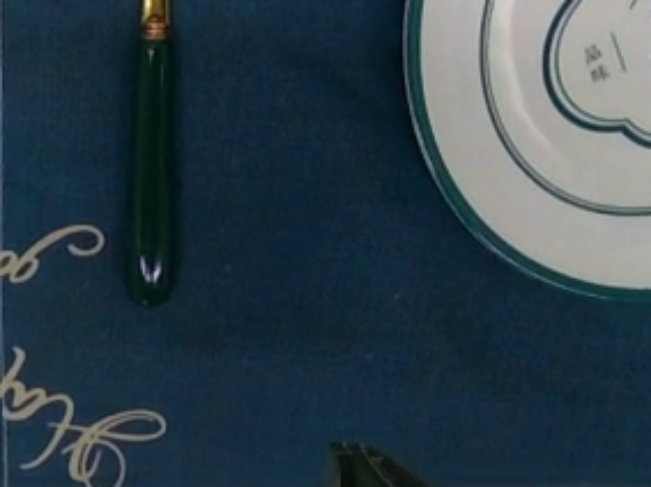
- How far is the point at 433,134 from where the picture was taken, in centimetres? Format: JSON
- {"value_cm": 28.4}
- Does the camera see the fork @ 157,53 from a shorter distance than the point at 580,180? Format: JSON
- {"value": true}
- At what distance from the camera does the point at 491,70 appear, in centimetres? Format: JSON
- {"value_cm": 28.6}
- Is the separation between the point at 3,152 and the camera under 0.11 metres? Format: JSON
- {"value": false}
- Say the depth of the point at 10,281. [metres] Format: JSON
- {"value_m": 0.278}
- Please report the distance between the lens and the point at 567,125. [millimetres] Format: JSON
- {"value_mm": 298}
